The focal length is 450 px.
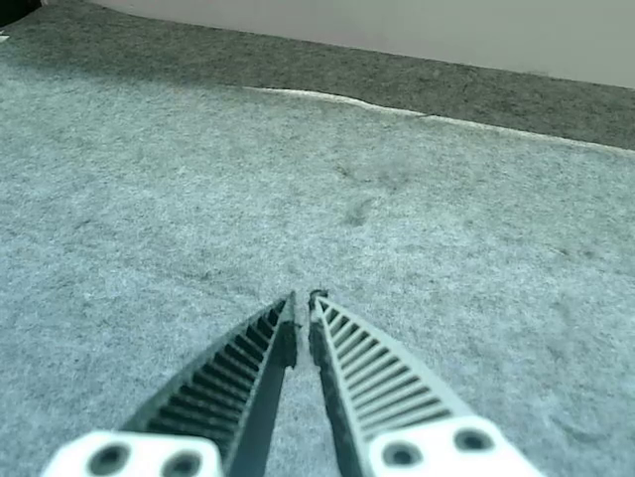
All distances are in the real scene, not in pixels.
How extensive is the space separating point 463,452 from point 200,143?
0.29 metres

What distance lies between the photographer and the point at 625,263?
0.25 m

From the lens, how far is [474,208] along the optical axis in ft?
0.91

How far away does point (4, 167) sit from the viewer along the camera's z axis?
11.94 inches

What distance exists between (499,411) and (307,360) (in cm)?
8.5

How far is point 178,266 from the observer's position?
0.24m

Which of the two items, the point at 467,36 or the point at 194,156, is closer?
the point at 194,156

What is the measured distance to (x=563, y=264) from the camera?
0.25 meters

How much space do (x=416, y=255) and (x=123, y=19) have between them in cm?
41.6

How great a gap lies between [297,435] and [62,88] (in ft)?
1.14

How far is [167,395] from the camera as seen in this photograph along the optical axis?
3.42 inches

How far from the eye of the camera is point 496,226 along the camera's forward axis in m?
0.27

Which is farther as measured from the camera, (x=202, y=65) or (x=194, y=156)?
(x=202, y=65)

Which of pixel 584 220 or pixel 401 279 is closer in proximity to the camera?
pixel 401 279

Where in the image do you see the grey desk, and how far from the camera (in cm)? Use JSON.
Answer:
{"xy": [198, 179], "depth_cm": 29.6}

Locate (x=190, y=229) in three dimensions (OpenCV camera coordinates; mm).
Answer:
(-75, -5, 265)

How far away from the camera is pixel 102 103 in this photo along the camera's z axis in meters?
0.36

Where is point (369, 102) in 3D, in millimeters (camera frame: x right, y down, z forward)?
(42, -108, 361)
